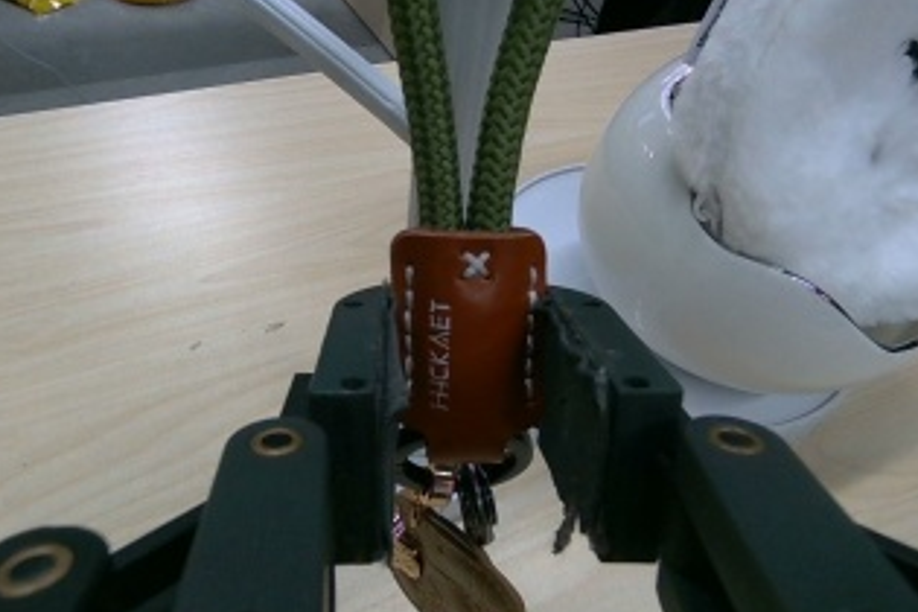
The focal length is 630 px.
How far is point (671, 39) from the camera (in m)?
0.494
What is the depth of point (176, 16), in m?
1.813
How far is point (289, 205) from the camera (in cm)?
31.9
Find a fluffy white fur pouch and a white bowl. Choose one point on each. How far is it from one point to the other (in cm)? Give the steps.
Fluffy white fur pouch: pixel (855, 100), depth ≈ 17.4 cm
White bowl: pixel (727, 316), depth ≈ 19.2 cm
Offset across the image ≈ 6.6 cm
Depth offset = 19.2 - 17.4 = 1.8 cm
Distance = √(offset across the image² + depth offset²) = √(6.6² + 1.8²) = 6.8 cm
